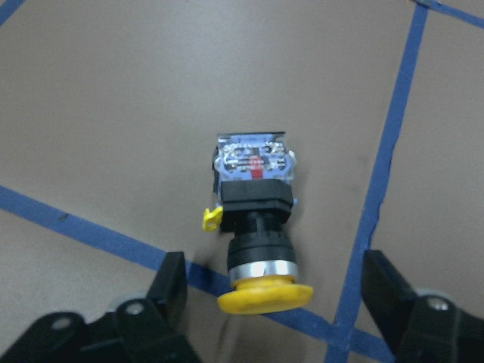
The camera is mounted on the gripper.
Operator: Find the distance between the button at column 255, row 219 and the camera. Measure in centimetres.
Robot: 14.8
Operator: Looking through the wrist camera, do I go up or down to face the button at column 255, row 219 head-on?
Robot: up
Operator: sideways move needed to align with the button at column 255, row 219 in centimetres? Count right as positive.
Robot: -0.8
